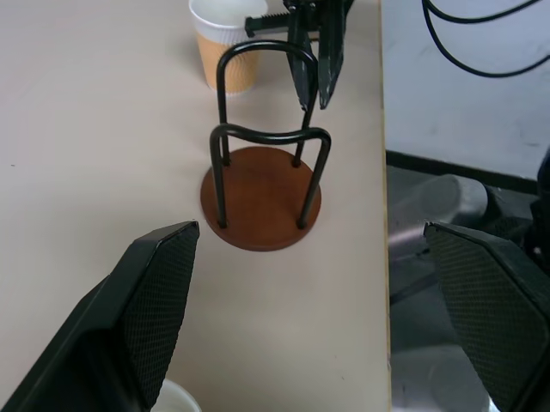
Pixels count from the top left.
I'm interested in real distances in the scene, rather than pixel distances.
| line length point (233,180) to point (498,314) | 249 mm |
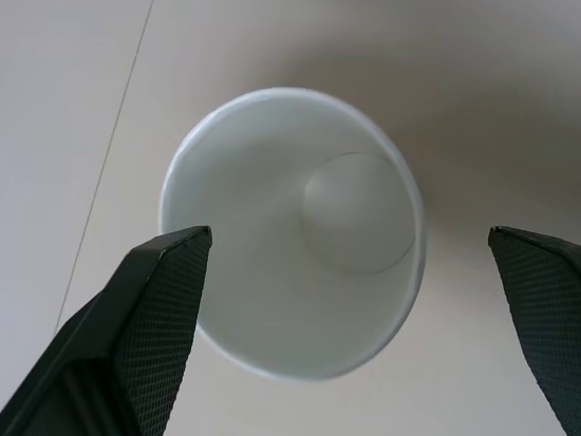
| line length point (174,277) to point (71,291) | 266 mm |
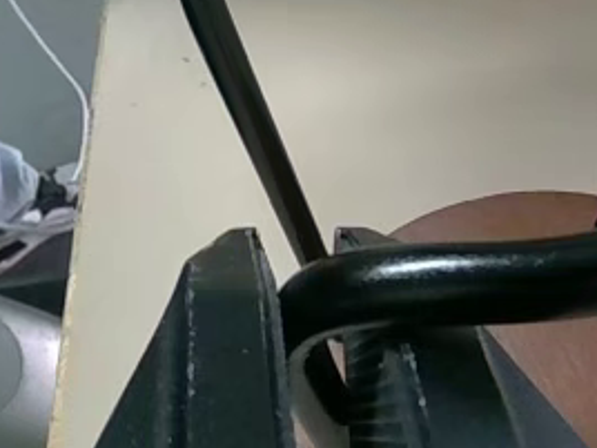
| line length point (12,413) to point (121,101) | 201 mm |
